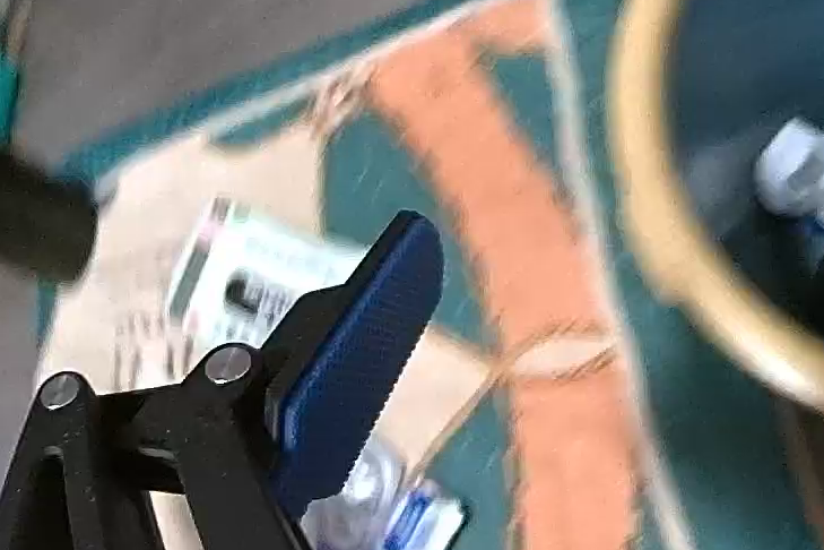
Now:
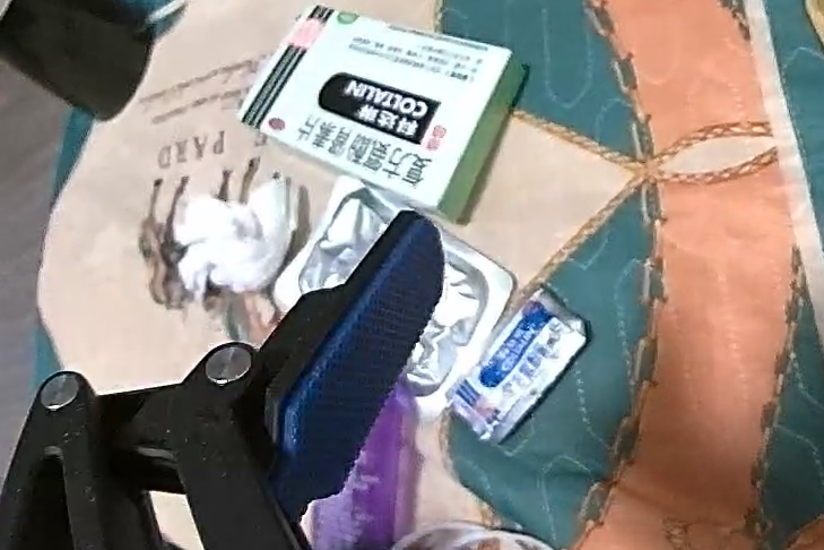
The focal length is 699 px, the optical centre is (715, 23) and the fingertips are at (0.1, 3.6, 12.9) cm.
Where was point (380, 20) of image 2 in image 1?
[268, 217]
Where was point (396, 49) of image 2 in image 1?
[280, 252]
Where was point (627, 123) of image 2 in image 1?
[482, 320]
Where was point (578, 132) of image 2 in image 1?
[442, 327]
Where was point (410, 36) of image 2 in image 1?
[291, 239]
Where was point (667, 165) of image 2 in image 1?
[517, 364]
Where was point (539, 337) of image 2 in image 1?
[425, 516]
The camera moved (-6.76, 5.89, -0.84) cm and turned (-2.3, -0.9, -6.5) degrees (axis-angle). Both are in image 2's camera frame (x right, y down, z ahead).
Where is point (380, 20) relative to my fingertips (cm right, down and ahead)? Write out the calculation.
In image 1: (268, 217)
Lens distortion: too large to triangulate
Depth ≈ 28.6 cm
Right of the camera ≈ -14.9 cm
Down from the camera ≈ -0.1 cm
From the fingertips = (right, down, depth) - fingertips = (-14.9, -0.1, 28.6) - (0.1, 3.6, 12.9) = (-15.0, -3.7, 15.7) cm
If I closed now, would that point be between the fingertips? no
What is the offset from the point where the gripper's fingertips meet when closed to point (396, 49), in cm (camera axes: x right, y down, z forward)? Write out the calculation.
In image 1: (280, 252)
Lens distortion: too large to triangulate
Depth ≈ 27.5 cm
Right of the camera ≈ -13.6 cm
Down from the camera ≈ 1.1 cm
From the fingertips = (right, down, depth) - fingertips = (-13.6, 1.1, 27.5) - (0.1, 3.6, 12.9) = (-13.7, -2.5, 14.6) cm
If I closed now, would that point be between the fingertips? no
